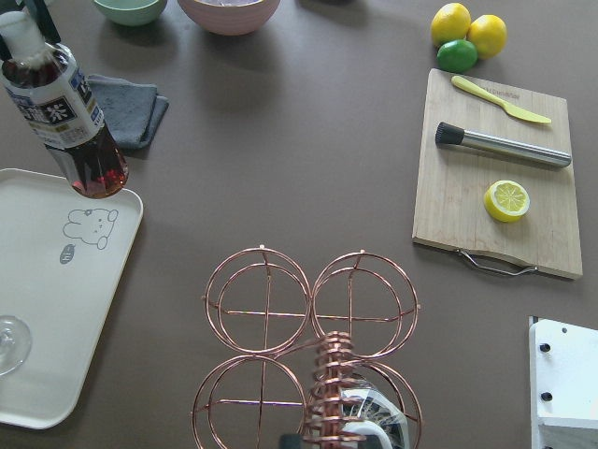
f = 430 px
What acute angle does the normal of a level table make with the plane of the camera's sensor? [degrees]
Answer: 63
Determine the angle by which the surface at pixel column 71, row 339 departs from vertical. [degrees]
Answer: 89
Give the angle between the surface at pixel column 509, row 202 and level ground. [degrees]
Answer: 1
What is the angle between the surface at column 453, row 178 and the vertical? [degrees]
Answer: 89
